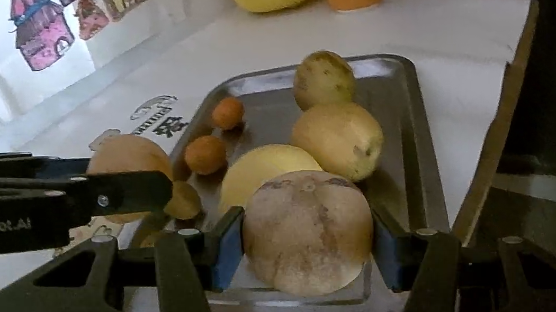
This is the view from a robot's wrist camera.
Q1. Would the large yellow fruit near (340, 134) lead if the pale mottled fruit near (307, 227) and the large yellow fruit near (340, 134) got reeled in toward the camera together?
a. yes b. no
A1. b

Q2. If the camera faces along -z, as in OpenGL, which would have the larger z coordinate, the large yellow fruit near (340, 134) or the pale mottled fruit near (307, 227)?
a. the large yellow fruit b. the pale mottled fruit
A2. b

Q3. Scanning the image like a line of Arabic text, which would you come to first, the pale mottled fruit near (307, 227) or the brown round fruit near (204, 156)?
a. the brown round fruit b. the pale mottled fruit
A3. b

Q4. A person stands across from the camera looking straight at it. To that person, is the pale mottled fruit near (307, 227) on the right or left side of the brown round fruit near (204, 156)?
a. right b. left
A4. b

